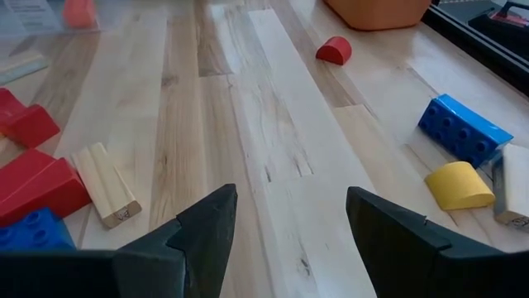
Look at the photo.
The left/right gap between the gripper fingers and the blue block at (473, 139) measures 6.2 in right.
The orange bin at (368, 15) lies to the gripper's right.
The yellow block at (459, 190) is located 6.2 in from the end effector's fingertips.
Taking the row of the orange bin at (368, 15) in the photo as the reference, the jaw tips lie below it.
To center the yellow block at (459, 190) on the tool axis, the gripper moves 5.1 in right and 1.6 in down.
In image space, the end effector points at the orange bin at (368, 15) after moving up.
